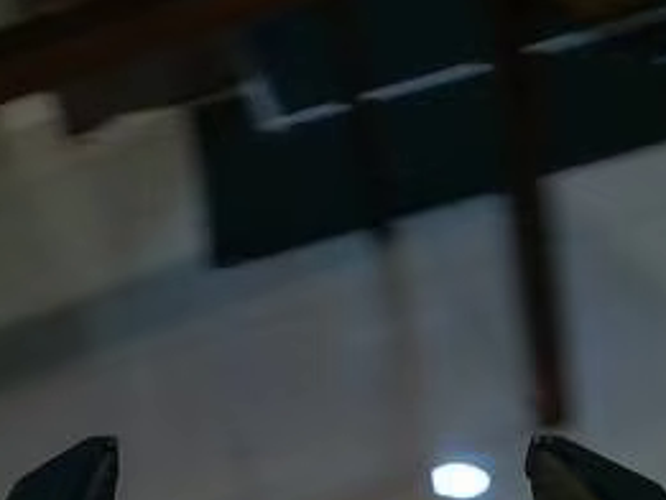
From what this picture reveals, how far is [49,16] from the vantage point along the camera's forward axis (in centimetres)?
85.8

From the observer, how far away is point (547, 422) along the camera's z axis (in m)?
1.222

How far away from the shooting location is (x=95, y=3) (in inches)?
34.00

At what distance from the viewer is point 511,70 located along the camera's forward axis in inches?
39.74
